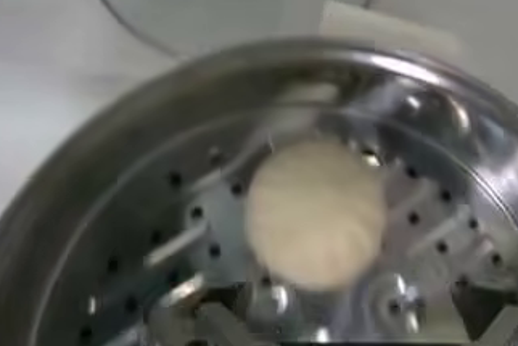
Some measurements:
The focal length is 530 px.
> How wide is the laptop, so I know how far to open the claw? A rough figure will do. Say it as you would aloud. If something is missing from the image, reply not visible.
not visible
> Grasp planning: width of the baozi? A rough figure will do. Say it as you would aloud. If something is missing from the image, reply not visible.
Seven centimetres.
